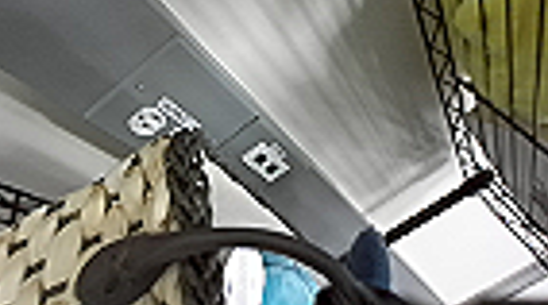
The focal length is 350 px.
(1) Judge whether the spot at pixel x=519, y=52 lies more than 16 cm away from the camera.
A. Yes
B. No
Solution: A
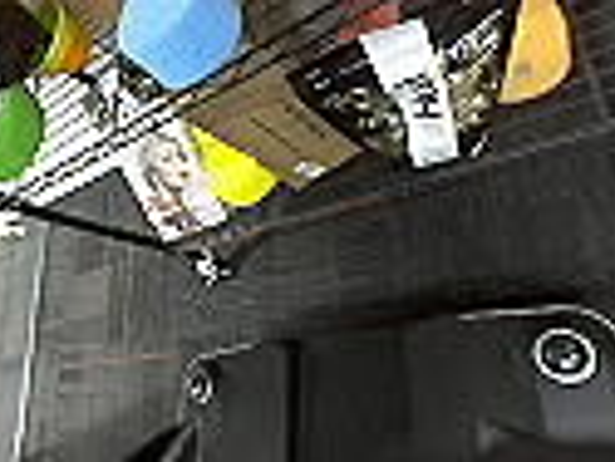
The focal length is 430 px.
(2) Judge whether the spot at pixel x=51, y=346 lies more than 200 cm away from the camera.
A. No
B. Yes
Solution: A
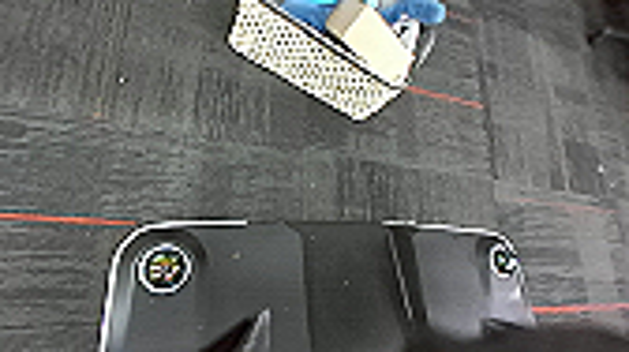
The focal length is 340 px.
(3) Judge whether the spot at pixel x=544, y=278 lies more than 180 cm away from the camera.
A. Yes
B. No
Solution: B
